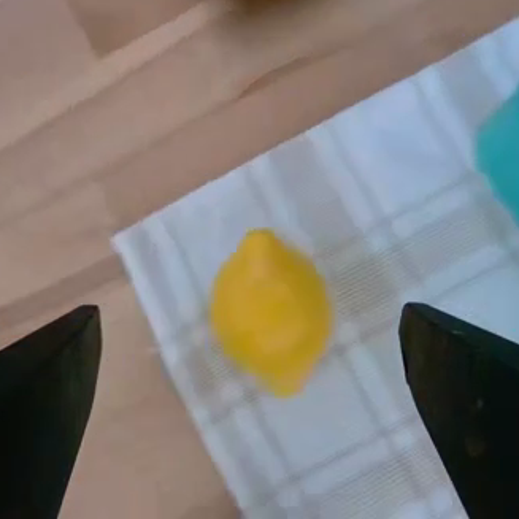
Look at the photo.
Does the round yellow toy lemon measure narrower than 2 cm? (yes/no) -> no
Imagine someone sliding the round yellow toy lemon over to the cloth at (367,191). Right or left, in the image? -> right
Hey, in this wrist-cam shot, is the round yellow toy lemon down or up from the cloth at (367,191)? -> down
